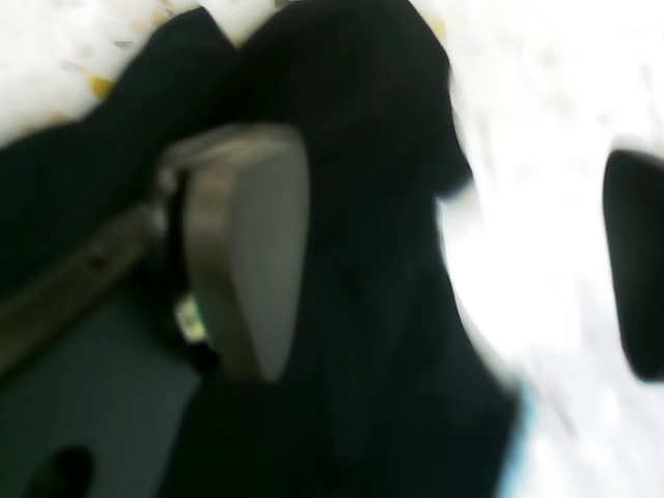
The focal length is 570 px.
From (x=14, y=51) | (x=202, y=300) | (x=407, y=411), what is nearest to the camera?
(x=202, y=300)

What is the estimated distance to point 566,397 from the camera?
0.25 metres

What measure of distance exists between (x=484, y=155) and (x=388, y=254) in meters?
0.08

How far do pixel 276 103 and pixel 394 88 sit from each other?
0.05 meters

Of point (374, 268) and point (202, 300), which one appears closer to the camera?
point (202, 300)

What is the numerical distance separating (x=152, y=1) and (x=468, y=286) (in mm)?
219

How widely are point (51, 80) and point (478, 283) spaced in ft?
0.79

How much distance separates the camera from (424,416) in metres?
0.23

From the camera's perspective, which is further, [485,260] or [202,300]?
[485,260]

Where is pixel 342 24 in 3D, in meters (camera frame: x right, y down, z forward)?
(0.005, -0.096, 0.242)

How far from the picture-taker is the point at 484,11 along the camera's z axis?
27.4 cm

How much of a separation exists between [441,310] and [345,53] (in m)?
0.12

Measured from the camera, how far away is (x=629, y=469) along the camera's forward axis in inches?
9.65

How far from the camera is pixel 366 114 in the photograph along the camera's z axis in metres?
0.23

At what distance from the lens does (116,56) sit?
311 mm

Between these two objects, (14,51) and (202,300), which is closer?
(202,300)

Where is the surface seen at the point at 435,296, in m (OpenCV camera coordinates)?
(0.046, 0.021, 0.247)

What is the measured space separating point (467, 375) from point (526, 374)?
35 mm

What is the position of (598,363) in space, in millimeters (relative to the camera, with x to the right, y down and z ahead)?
(125, 54, 250)

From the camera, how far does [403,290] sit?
8.95 inches

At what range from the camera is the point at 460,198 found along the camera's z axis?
0.27 metres

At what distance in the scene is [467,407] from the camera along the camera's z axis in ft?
0.78

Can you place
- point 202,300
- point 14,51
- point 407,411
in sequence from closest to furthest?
point 202,300
point 407,411
point 14,51
